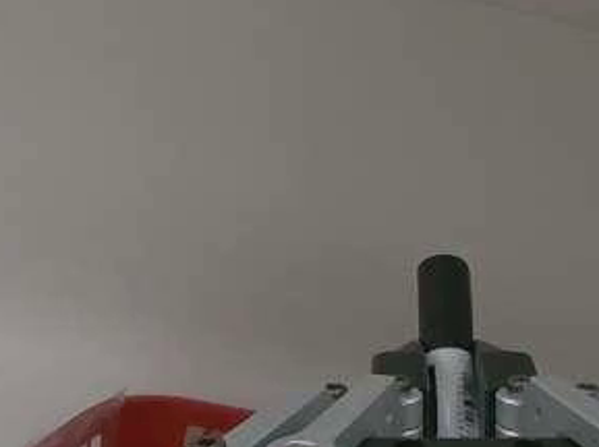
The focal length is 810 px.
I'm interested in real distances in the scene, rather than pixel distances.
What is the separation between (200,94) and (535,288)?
0.18 meters

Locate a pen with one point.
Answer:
(444, 311)

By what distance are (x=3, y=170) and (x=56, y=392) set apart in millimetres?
106

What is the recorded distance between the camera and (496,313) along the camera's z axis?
0.38m

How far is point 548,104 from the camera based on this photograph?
1.200 feet

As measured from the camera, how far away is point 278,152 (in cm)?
38.0

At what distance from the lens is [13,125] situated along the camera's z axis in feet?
1.28

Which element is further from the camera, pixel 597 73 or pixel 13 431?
pixel 13 431

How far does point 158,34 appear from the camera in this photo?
37.9 centimetres

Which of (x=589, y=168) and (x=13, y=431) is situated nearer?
(x=589, y=168)

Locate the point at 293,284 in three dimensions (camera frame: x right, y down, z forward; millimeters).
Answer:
(-2, 28, 386)

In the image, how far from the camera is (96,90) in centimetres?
38.4

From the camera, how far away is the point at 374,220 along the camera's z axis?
37.9 centimetres

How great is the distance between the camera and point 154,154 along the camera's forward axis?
38.5cm

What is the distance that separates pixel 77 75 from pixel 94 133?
0.03 meters

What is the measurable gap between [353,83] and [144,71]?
0.10m

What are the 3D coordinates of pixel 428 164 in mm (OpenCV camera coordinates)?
(60, -28, 374)
